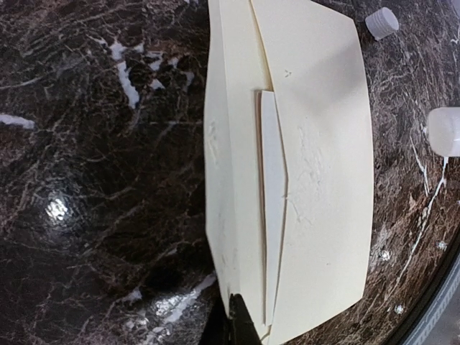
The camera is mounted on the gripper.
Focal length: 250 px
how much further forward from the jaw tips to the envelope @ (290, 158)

5.8 cm.

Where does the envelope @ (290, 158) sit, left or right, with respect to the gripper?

Right.

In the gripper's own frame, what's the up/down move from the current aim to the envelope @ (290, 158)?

Up: 4.2 cm.

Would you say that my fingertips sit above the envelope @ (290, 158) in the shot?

No.

